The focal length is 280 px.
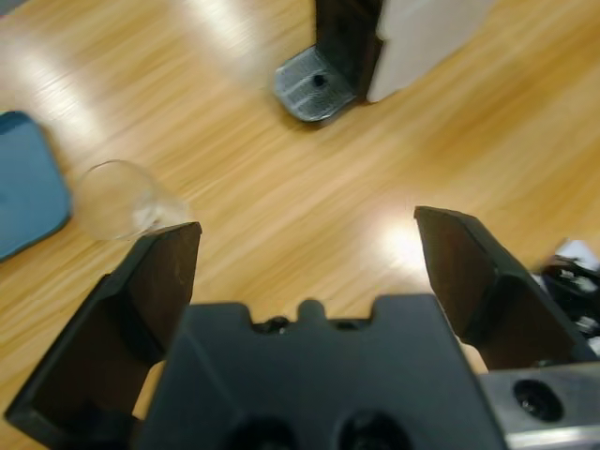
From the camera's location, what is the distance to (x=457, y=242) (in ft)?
0.300

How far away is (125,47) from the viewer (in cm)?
35.3

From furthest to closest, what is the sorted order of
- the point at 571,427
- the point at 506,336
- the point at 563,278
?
the point at 563,278 → the point at 506,336 → the point at 571,427

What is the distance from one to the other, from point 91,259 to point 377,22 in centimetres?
37.4

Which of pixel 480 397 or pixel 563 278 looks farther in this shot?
pixel 563 278

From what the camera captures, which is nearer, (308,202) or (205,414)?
(205,414)

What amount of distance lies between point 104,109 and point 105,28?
0.391ft

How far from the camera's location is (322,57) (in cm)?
32.7

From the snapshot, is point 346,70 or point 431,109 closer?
point 346,70

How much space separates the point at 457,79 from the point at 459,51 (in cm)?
4.4

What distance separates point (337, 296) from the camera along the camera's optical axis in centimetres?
31.6

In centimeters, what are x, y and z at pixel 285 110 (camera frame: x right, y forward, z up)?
(-2.6, 34.7, 16.6)

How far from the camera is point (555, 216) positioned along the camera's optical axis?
335mm

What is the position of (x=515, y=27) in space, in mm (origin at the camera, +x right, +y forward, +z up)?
(292, 376, 301)

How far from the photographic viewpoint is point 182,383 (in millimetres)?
46

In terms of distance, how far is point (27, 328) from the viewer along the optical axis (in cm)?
30.3

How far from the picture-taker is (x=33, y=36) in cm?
35.2

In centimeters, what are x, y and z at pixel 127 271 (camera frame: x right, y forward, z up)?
(-5.0, 7.8, -0.8)

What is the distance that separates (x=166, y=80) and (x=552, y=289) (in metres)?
0.511

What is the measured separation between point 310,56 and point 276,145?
111mm

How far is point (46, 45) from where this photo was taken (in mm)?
351

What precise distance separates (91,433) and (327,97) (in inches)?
13.67

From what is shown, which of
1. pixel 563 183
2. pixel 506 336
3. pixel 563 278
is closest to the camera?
pixel 506 336
